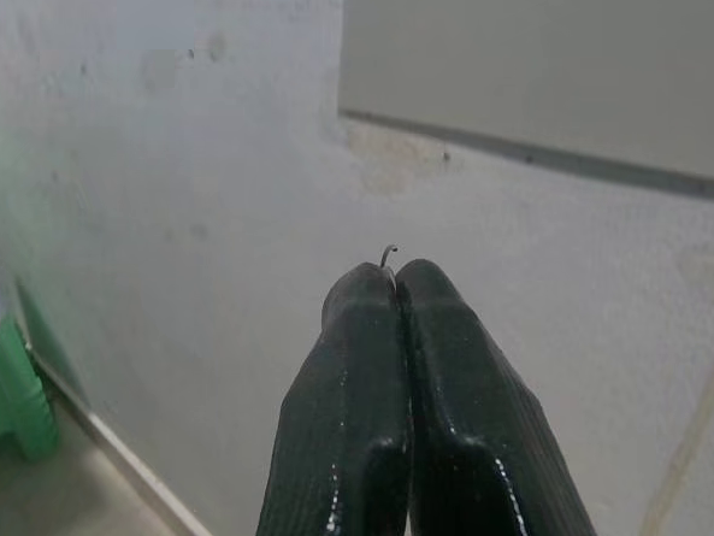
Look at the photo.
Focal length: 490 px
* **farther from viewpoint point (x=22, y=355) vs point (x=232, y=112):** point (x=22, y=355)
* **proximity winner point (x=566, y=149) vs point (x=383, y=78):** point (x=566, y=149)
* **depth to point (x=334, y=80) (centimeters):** 33.9
